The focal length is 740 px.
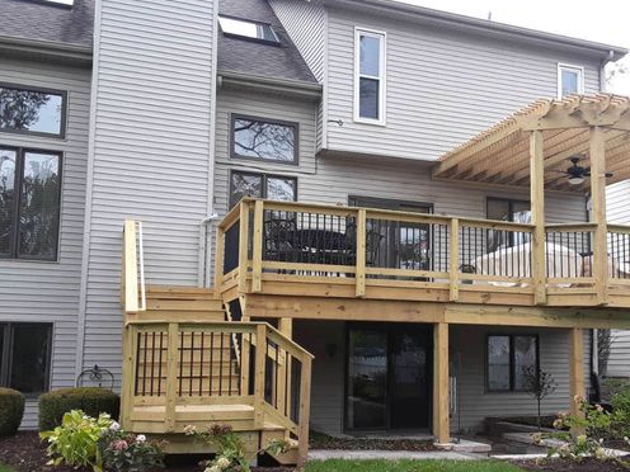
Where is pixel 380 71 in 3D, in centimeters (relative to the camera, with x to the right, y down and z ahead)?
(110, -276, 1246)

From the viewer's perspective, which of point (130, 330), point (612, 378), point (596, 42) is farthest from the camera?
point (612, 378)

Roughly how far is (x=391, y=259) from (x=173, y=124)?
4.03 m

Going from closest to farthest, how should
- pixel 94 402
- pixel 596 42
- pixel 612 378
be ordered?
1. pixel 94 402
2. pixel 596 42
3. pixel 612 378

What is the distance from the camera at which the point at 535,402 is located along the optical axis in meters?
13.1

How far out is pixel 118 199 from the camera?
36.0 feet

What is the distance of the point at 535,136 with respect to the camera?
982cm

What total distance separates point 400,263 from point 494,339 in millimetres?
4069

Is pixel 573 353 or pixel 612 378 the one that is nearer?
pixel 573 353

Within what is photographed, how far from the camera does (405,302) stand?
9615 mm

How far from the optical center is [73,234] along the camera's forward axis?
11.1 m

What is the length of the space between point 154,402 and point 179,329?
3.28 ft

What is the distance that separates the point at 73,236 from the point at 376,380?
16.8 feet

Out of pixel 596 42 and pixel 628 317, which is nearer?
pixel 628 317

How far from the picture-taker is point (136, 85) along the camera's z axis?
1129 cm

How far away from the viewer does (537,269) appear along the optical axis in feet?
32.7

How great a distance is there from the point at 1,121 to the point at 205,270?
357 cm

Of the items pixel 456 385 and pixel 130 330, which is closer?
pixel 130 330

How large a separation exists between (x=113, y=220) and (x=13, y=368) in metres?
2.49

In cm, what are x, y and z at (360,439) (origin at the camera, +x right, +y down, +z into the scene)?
(64, 291, 1047)

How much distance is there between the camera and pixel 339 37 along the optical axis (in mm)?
12218

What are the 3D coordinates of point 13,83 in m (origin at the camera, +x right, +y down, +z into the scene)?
(-4.32, -2.19, 11.04)

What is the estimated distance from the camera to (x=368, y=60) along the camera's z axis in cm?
1246
